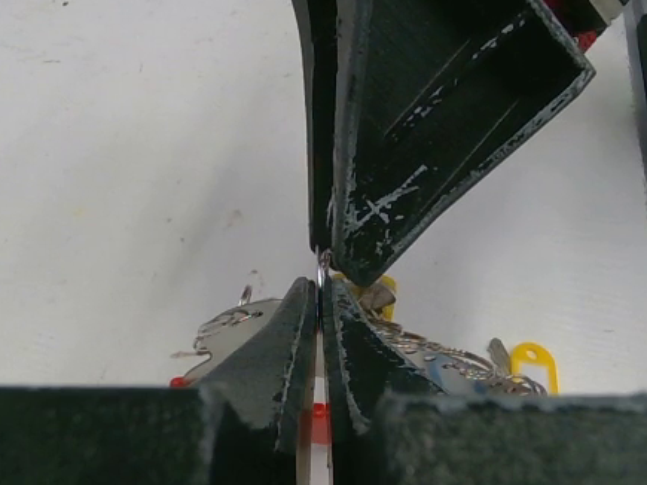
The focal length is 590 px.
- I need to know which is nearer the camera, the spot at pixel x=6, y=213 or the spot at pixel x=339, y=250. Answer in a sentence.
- It looks like the spot at pixel x=339, y=250 is nearer.
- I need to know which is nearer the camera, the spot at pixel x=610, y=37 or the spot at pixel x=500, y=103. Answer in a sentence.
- It looks like the spot at pixel x=500, y=103 is nearer.
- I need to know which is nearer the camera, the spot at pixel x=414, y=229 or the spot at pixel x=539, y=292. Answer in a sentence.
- It looks like the spot at pixel x=414, y=229 is nearer.
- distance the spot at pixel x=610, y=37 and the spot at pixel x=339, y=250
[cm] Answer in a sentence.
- The distance is about 38.7 centimetres.
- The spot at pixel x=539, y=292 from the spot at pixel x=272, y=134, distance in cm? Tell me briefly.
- Estimated: 18.9 centimetres.
